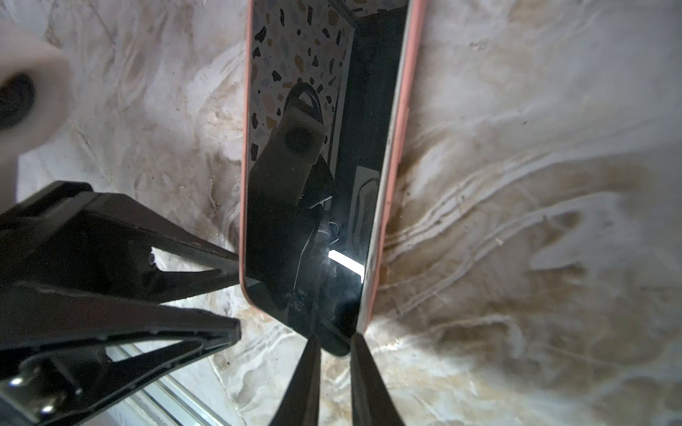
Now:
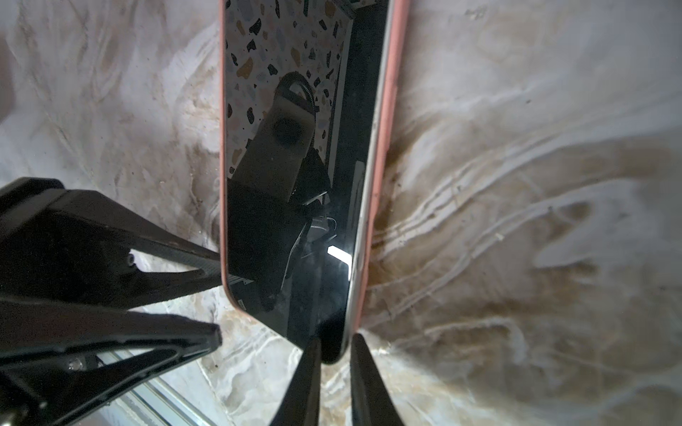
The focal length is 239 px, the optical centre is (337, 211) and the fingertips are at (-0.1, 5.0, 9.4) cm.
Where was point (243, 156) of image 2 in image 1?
[256, 163]
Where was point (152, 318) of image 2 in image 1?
[180, 311]
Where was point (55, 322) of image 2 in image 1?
[97, 313]
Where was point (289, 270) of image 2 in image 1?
[301, 271]
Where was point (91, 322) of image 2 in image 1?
[128, 313]
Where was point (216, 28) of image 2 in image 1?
[241, 48]
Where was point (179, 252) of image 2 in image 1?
[201, 252]
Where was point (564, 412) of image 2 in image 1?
[559, 403]
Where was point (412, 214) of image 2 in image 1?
[420, 220]
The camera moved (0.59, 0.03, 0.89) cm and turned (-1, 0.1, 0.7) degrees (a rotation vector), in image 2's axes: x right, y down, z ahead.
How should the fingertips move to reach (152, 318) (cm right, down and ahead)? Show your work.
Match in image 1: (180, 311)
Lens distortion: small
With the camera's turn undone = (180, 311) rotated by (1, -0.1, -0.7) degrees = (182, 308)
Disparity in x = 182 - 152 = 30 px
Pixels from centre = 182 - 337 = -155 px
Depth = (focal length * move right - pixels from centre * move ahead) / disparity = (239 * 0.59 - (-155) * 0.89) / 30 = (141.01 - (-137.95)) / 30 = 278.96 / 30 = 9.3 cm
Right of the camera: about -7.2 cm
Down from the camera: about 3.9 cm
Offset = (right, down, depth) - fingertips = (-7.2, 3.9, 9.3) - (-0.1, 5.0, 9.4) = (-7.1, -1.1, -0.1) cm
Would closing now pinch that exact spot? no
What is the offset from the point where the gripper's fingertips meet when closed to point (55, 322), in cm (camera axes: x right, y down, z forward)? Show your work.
Match in image 1: (97, 313)
Lens distortion: small
With the camera's turn undone = (97, 313) rotated by (1, -0.1, -0.7) degrees = (99, 311)
Disparity in x = 99 - 55 = 44 px
Pixels from centre = 99 - 337 = -238 px
Depth = (focal length * move right - pixels from centre * move ahead) / disparity = (239 * 0.59 - (-238) * 0.89) / 44 = (141.01 - (-211.82)) / 44 = 352.83 / 44 = 8.0 cm
Right of the camera: about -9.5 cm
Down from the camera: about 3.5 cm
Offset = (right, down, depth) - fingertips = (-9.5, 3.5, 8.0) - (-0.1, 5.0, 9.4) = (-9.4, -1.5, -1.4) cm
Would closing now pinch that exact spot? no
